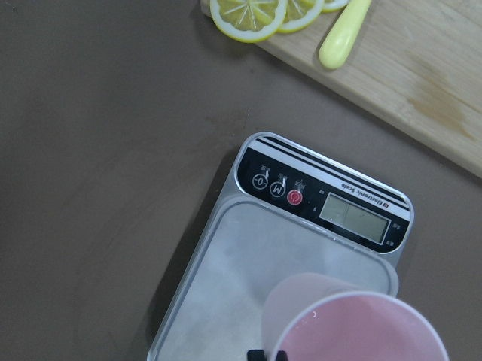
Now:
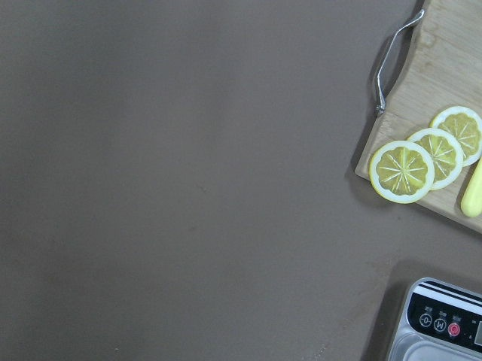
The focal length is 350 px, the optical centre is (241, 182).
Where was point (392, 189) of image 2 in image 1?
[234, 23]
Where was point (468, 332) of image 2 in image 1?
[313, 203]
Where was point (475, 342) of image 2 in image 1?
[321, 216]
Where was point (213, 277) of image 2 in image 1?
[15, 111]
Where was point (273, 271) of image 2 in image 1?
[90, 113]
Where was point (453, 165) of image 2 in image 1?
[311, 4]
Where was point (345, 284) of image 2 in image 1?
[176, 139]
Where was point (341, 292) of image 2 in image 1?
[171, 148]
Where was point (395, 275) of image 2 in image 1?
[240, 137]
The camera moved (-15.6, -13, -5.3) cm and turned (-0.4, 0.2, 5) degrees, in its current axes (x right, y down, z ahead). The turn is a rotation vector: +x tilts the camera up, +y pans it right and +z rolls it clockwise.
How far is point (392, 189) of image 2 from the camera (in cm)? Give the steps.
Same point in image 1: (234, 23)
Lens distortion: small
Without the rotation = (234, 23) rotated by (0.4, -0.2, -5) degrees = (219, 21)
Disparity in x = 219 - 392 = -173 px
Pixels from centre = 219 - 241 = -22 px
Depth = (focal length · move right - pixels from centre · move ahead) / disparity = (350 · (-15.6) - (-22) · (-5.3)) / (-173) = (-5460 - 116.6) / (-173) = -5576.6 / (-173) = 32.2 cm
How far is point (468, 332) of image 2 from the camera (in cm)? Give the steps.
Same point in image 1: (313, 203)
Lens distortion: small
Without the rotation = (313, 203) rotated by (0.4, -0.2, -5) degrees = (313, 194)
Disparity in x = 313 - 468 = -155 px
Pixels from centre = 313 - 241 = 72 px
Depth = (focal length · move right - pixels from centre · move ahead) / disparity = (350 · (-15.6) - 72 · (-5.3)) / (-155) = (-5460 - (-381.6)) / (-155) = -5078.4 / (-155) = 32.8 cm
